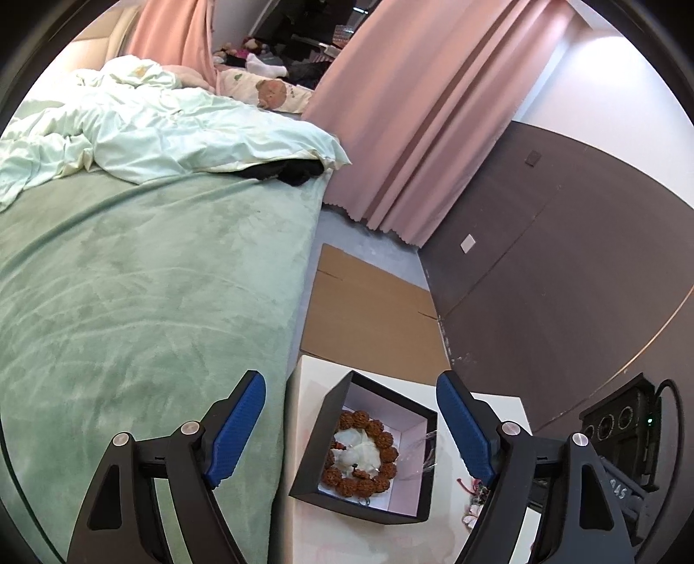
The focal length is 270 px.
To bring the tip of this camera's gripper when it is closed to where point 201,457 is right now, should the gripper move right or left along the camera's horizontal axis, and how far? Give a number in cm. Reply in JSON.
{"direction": "left", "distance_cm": 4.5}

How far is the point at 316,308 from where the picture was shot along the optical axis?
0.991 m

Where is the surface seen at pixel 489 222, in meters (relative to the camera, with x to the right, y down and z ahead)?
(0.717, -0.406, 1.188)

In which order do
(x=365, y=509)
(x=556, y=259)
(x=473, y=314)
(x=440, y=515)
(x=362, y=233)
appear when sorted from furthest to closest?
(x=362, y=233), (x=473, y=314), (x=556, y=259), (x=440, y=515), (x=365, y=509)

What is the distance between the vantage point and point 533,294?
0.822 meters

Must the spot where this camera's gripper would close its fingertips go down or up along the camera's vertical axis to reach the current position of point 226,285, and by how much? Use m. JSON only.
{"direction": "up", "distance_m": 0.054}

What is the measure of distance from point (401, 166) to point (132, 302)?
146.0 cm

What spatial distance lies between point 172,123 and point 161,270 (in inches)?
19.96

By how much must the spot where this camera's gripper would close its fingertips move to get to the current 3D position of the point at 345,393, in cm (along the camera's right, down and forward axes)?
(-0.3, 3.9, 7.7)

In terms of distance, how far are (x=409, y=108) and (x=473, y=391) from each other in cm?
140.1

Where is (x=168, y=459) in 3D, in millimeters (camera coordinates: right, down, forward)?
(-52, 46, 54)

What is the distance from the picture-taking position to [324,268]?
118.5 cm

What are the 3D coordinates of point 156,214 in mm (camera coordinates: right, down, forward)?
(-289, -131, 309)

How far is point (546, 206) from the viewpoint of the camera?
843mm

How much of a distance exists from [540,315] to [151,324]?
103.3 cm

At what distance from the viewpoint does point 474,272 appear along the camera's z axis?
3.905 ft

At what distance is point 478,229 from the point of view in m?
1.257

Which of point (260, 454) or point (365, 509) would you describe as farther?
point (260, 454)

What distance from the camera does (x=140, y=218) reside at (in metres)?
0.288

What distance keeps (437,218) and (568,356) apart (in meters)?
1.191

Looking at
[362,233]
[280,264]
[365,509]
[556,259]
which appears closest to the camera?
[365,509]

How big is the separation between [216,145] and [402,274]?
1217mm

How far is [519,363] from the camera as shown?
78.3cm

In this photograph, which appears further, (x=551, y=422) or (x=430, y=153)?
(x=430, y=153)

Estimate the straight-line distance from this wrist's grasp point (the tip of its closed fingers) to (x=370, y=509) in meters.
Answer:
0.115

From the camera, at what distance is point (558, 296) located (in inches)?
28.07

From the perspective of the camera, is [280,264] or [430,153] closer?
[280,264]
